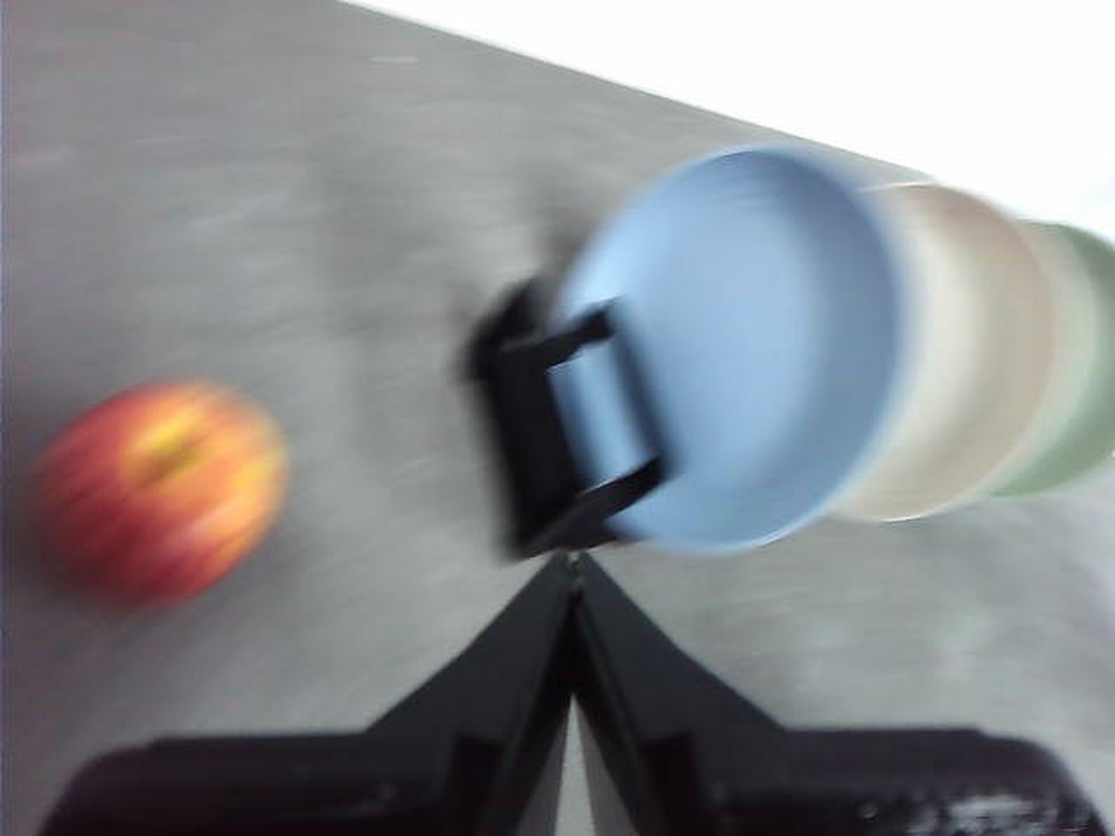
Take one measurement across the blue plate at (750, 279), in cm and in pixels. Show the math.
True size ≈ 19.8 cm
Opposite edges: (677, 170), (788, 531)
Size in pixels = √((788 − 677)² + (531 − 170)²) = 378 px
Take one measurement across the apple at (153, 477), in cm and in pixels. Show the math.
True size ≈ 7.3 cm
Opposite edges: (87, 411), (238, 562)
Size in pixels = √((238 − 87)² + (562 − 411)²) = 214 px
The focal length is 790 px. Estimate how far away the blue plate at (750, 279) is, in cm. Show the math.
Depth = focal length × true size / size in pixels = 790 × 19.8 / 378 = 41.4 cm
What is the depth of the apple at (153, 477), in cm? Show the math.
Depth = focal length × true size / size in pixels = 790 × 7.3 / 214 = 26.9 cm
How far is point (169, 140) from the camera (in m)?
0.430
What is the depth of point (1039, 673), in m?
0.568
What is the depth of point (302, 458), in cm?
37.2
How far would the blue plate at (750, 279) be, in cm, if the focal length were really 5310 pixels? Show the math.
Depth = focal length × true size / size in pixels = 5310 × 19.8 / 378 = 278.1 cm
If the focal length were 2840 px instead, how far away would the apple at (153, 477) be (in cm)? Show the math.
Depth = focal length × true size / size in pixels = 2840 × 7.3 / 214 = 96.9 cm
